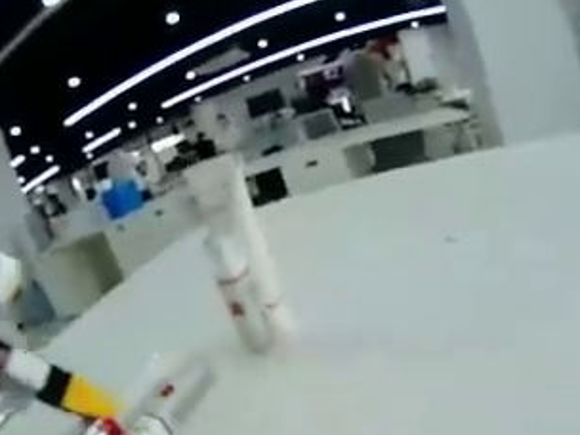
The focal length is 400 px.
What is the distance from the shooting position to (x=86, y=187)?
5.16 meters

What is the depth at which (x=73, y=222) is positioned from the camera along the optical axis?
3.24 meters

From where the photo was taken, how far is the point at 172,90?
6.00 meters

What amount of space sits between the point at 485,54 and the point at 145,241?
2711mm

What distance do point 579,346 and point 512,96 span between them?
2.52m

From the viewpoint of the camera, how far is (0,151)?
157.20 inches

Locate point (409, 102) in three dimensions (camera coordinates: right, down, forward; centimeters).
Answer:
(111.0, -111.3, 354.5)

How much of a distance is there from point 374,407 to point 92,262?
389.6 centimetres

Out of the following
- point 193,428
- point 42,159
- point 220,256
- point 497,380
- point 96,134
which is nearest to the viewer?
point 497,380

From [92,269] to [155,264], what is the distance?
122.37 inches

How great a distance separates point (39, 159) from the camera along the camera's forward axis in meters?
5.17

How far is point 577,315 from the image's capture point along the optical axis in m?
0.25

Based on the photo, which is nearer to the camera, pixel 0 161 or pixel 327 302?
pixel 327 302

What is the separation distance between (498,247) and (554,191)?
0.701 feet

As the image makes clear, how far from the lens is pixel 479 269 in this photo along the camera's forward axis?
14.87 inches

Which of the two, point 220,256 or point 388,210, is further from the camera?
point 388,210

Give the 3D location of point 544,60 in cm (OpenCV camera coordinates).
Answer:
(162.8, -109.5, 206.3)

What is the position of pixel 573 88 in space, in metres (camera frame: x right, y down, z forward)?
(1.853, -0.943, 2.061)

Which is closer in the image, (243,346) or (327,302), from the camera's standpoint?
(243,346)

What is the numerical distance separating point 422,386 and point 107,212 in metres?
3.19

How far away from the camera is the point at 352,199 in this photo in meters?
0.86

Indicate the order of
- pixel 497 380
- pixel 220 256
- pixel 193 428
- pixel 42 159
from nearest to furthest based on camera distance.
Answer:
pixel 497 380 < pixel 193 428 < pixel 220 256 < pixel 42 159

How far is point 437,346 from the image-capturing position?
285 millimetres
